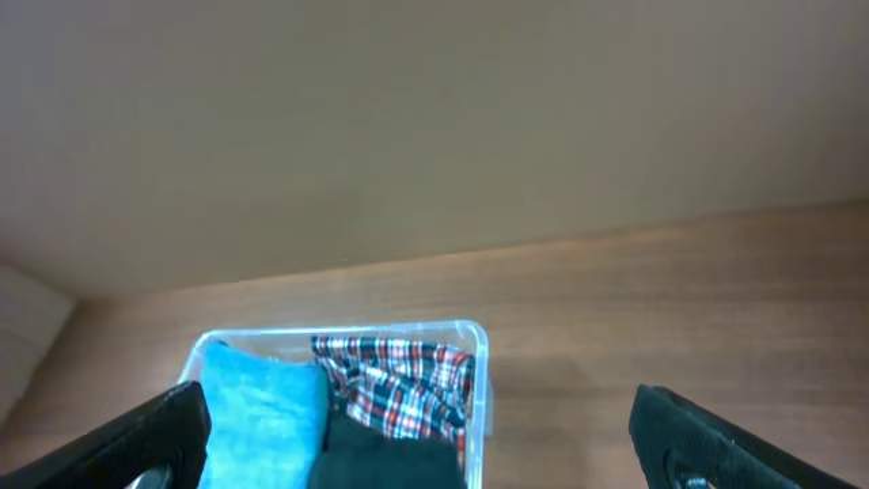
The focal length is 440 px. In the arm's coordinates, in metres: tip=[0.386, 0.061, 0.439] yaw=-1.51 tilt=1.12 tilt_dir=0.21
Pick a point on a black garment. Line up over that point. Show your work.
Black garment: pixel (367, 461)
Where the gripper would land: below the image
Error right in the image ≈ -0.152 m
Error up in the image ≈ 0.057 m
Image right, in the arm's axes = (cos(yaw), sin(yaw)) = (cos(-1.51), sin(-1.51)) = (0.061, -0.998)
Image up, in the arm's axes = (-sin(yaw), cos(yaw)) = (0.998, 0.061)
Move = error right × image right + error up × image up = -0.152 × (0.061, -0.998) + 0.057 × (0.998, 0.061) = (0.048, 0.155) m
Goal = tip + move = (0.386, 0.061) + (0.048, 0.155) = (0.434, 0.216) m
Distance to move = √(0.048² + 0.155²) = 0.162 m
Lined up to begin with (within 0.02 m)? 0.162 ≥ 0.02, so no
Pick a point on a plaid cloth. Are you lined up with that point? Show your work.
Plaid cloth: pixel (399, 379)
Where the gripper would land: below the image
Error right in the image ≈ -0.135 m
Error up in the image ≈ 0.141 m
Image right, in the arm's axes = (cos(yaw), sin(yaw)) = (cos(-1.51), sin(-1.51)) = (0.061, -0.998)
Image up, in the arm's axes = (-sin(yaw), cos(yaw)) = (0.998, 0.061)
Move = error right × image right + error up × image up = -0.135 × (0.061, -0.998) + 0.141 × (0.998, 0.061) = (0.132, 0.143) m
Goal = tip + move = (0.386, 0.061) + (0.132, 0.143) = (0.518, 0.204) m
Distance to move = √(0.132² + 0.143²) = 0.195 m
Lined up (within 0.02 m)? 0.195 ≥ 0.02, so no
